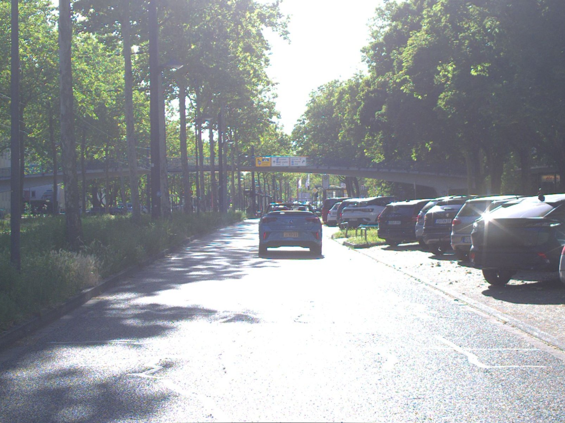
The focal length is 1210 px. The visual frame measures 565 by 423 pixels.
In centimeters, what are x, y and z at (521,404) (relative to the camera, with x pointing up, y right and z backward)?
(-146, 181, -923)

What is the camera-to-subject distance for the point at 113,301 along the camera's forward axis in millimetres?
18535

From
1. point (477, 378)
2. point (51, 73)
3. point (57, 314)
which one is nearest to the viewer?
point (477, 378)

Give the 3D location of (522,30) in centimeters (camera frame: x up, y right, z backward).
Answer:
(480, 638, -3230)

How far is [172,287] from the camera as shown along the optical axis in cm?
2125

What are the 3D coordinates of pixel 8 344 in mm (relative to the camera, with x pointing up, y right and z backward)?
(-1289, -2675, -11775)

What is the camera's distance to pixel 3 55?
58575 millimetres

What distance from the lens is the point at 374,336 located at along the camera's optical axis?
45.3ft

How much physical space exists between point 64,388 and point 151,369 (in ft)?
4.17

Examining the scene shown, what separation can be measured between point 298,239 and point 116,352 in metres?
20.7

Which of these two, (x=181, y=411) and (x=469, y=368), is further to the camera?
(x=469, y=368)

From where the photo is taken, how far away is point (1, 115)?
71751 mm

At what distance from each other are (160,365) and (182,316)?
196 inches

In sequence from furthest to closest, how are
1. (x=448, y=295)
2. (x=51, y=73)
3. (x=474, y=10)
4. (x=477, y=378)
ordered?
(x=51, y=73) > (x=474, y=10) > (x=448, y=295) > (x=477, y=378)

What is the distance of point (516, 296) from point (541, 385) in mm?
8797

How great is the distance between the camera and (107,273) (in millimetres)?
19636

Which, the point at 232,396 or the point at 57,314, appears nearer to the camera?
the point at 232,396

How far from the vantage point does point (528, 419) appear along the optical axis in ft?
28.5

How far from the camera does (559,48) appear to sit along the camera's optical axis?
3094 centimetres

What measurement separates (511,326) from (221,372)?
539cm

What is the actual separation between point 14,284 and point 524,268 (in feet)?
28.1

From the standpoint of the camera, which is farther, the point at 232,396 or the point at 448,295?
the point at 448,295

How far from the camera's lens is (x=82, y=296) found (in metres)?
15.7
